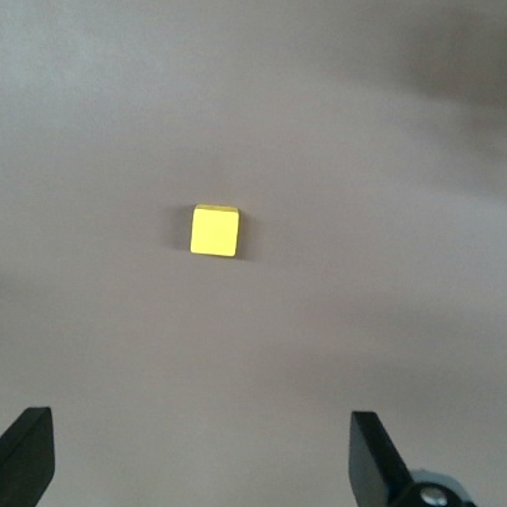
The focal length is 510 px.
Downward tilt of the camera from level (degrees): 78°
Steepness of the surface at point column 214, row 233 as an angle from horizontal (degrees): 1°
